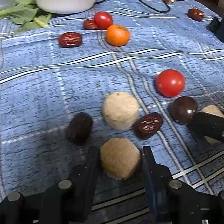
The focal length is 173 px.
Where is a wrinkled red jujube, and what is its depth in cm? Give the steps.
Location: (148, 125)
Edges: (142, 116), (154, 134)
Apparent span = sqrt((154 - 142)^2 + (134 - 116)^2) = 22 px
Physical span ≈ 1.8 cm
Depth = focal length * physical span / apparent span = 173 * 1.8 / 22 = 14.2 cm
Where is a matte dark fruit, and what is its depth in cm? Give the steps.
Location: (79, 128)
Edges: (72, 143), (87, 113)
Apparent span = sqrt((87 - 72)^2 + (143 - 113)^2) = 34 px
Physical span ≈ 2.6 cm
Depth = focal length * physical span / apparent span = 173 * 2.6 / 34 = 13.2 cm
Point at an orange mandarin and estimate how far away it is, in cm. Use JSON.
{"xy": [117, 35], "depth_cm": 21.2}
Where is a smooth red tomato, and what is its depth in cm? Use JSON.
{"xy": [170, 83], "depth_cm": 16.5}
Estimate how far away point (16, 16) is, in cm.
25.0
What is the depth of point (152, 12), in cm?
33.2
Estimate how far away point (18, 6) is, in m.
0.260
